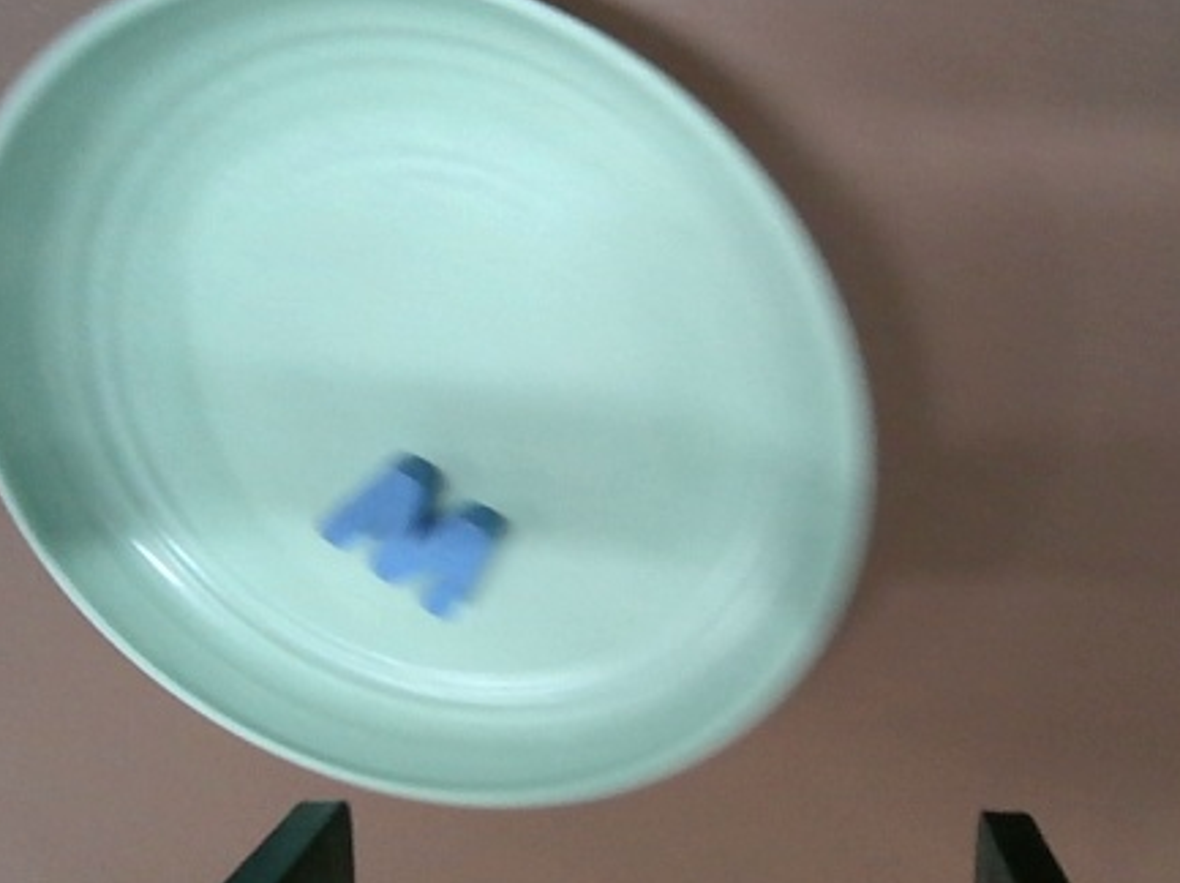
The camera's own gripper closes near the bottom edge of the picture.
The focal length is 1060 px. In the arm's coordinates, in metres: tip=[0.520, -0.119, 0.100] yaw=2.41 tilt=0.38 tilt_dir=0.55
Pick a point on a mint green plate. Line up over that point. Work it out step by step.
Mint green plate: at (399, 211)
Where the gripper would land: (732, 554)
Error right in the image ≈ -0.072 m
Error up in the image ≈ 0.079 m
Image right, in the arm's axes = (cos(yaw), sin(yaw)) = (cos(2.41), sin(2.41)) = (-0.744, 0.668)
Image up, in the arm's axes = (-sin(yaw), cos(yaw)) = (-0.668, -0.744)
Move = error right × image right + error up × image up = -0.072 × (-0.744, 0.668) + 0.079 × (-0.668, -0.744) = (0.001, -0.107) m
Target = tip + move = (0.520, -0.119) + (0.001, -0.107) = (0.521, -0.226) m
Distance to move = √(0.001² + (-0.107)²) = 0.107 m
Lined up to begin with (within 0.02 m)? 0.107 ≥ 0.02, so no
